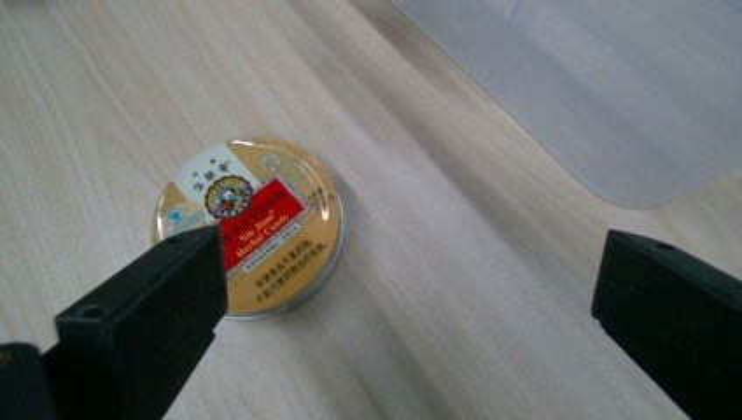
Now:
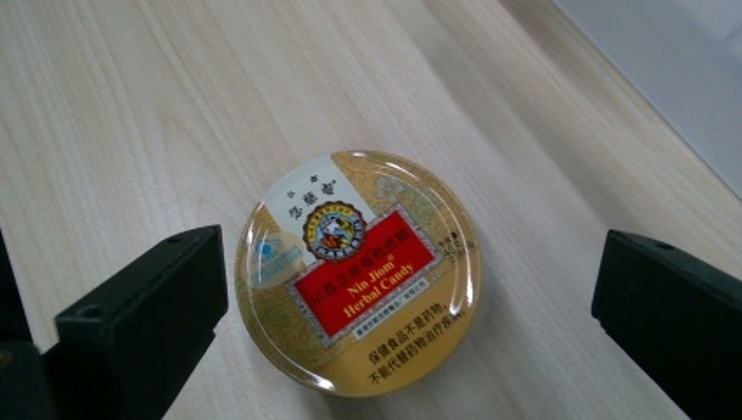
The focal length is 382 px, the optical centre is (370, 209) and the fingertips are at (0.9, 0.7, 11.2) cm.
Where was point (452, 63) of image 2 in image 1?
[333, 71]
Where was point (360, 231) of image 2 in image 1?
[248, 195]
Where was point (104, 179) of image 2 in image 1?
[47, 185]
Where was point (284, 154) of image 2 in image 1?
[196, 150]
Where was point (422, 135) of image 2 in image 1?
[308, 126]
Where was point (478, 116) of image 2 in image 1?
[353, 109]
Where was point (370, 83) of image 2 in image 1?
[267, 91]
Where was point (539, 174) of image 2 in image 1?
[401, 148]
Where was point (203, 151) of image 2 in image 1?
[132, 155]
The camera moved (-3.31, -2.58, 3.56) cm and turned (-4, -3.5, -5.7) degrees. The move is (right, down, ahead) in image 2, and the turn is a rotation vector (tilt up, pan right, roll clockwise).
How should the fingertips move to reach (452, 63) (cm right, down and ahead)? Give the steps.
In image 1: (333, 71)
Lens distortion: small
Without the rotation = (333, 71) rotated by (4, 3.5, 5.7) degrees = (371, 39)
Parallax in x = 371 - 452 = -81 px
Pixels from centre = 371 - 370 = 1 px
Depth = (focal length · move right - pixels from centre · move ahead) / parallax = (382 · (-3.31) - 1 · 3.56) / (-81) = (-1264.42 - 3.56) / (-81) = -1267.98 / (-81) = 15.7 cm
Right of the camera = (x - centre x) · depth / focal length = (452 - 370) · 15.7 / 382 = 3.4 cm
Down from the camera = (y - centre y) · depth / focal length = (63 - 209) · 15.7 / 382 = -6.0 cm
From the fingertips = (right, down, depth) - fingertips = (3.4, -6.0, 15.7) - (0.9, 0.7, 11.2) = (2.5, -6.7, 4.5) cm
Between the fingers? no
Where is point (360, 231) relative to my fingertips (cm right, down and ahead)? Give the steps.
In image 1: (248, 195)
Lens distortion: small
Without the rotation = (248, 195) rotated by (4, 3.5, 5.7) degrees = (276, 158)
Parallax in x = 276 - 360 = -84 px
Pixels from centre = 276 - 370 = -94 px
Depth = (focal length · move right - pixels from centre · move ahead) / parallax = (382 · (-3.31) - (-94) · 3.56) / (-84) = (-1264.42 - (-334.64)) / (-84) = -929.78 / (-84) = 11.1 cm
Right of the camera = (x - centre x) · depth / focal length = (360 - 370) · 11.1 / 382 = -0.3 cm
Down from the camera = (y - centre y) · depth / focal length = (231 - 209) · 11.1 / 382 = 0.6 cm
From the fingertips = (right, down, depth) - fingertips = (-0.3, 0.6, 11.1) - (0.9, 0.7, 11.2) = (-1.2, -0.1, -0.1) cm
Between the fingers? yes
